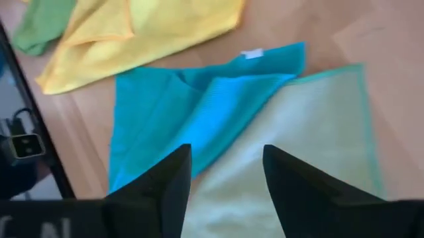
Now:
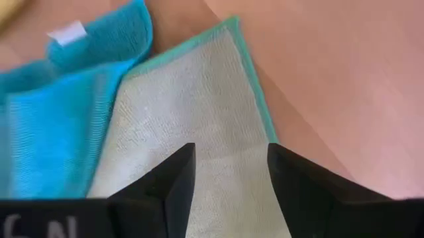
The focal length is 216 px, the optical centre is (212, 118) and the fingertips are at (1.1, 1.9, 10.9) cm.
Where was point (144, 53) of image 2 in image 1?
[300, 73]
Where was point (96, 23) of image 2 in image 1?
[269, 51]
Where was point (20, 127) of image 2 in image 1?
[211, 96]
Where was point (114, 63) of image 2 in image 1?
[283, 74]
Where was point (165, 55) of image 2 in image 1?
[312, 77]
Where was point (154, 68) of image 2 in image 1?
[306, 82]
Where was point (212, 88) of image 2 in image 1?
[334, 103]
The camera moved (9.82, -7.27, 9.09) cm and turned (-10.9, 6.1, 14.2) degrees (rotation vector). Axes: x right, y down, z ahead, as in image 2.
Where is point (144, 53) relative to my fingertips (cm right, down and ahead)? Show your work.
Same point in image 1: (300, 73)
Lens distortion: small
Corrected for the turn = (300, 73) rotated by (10.9, -6.1, -14.2) degrees = (260, 12)
Shift in x = 260 - 144 = 116 px
Pixels from centre = 260 - 212 = 48 px
Depth = (focal length * move right - pixels from centre * move ahead) / shift = (216 * 9.82 - 48 * 9.09) / 116 = (2121.12 - 436.32) / 116 = 1684.8 / 116 = 14.5 cm
Right of the camera = (x - centre x) * depth / focal length = (144 - 212) * 14.5 / 216 = -4.6 cm
Down from the camera = (y - centre y) * depth / focal length = (53 - 118) * 14.5 / 216 = -4.4 cm
Offset = (right, down, depth) - fingertips = (-4.6, -4.4, 14.5) - (1.1, 1.9, 10.9) = (-5.7, -6.3, 3.6) cm
Between the fingers? no
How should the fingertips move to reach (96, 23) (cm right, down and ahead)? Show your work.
Same point in image 1: (269, 51)
Lens distortion: small
Corrected for the turn = (269, 51) rotated by (10.9, -6.1, -14.2) degrees = (224, -6)
Shift in x = 224 - 96 = 128 px
Pixels from centre = 224 - 212 = 12 px
Depth = (focal length * move right - pixels from centre * move ahead) / shift = (216 * 9.82 - 12 * 9.09) / 128 = (2121.12 - 109.08) / 128 = 2012.04 / 128 = 15.7 cm
Right of the camera = (x - centre x) * depth / focal length = (96 - 212) * 15.7 / 216 = -8.4 cm
Down from the camera = (y - centre y) * depth / focal length = (23 - 118) * 15.7 / 216 = -6.9 cm
Offset = (right, down, depth) - fingertips = (-8.4, -6.9, 15.7) - (1.1, 1.9, 10.9) = (-9.5, -8.8, 4.8) cm
Between the fingers? no
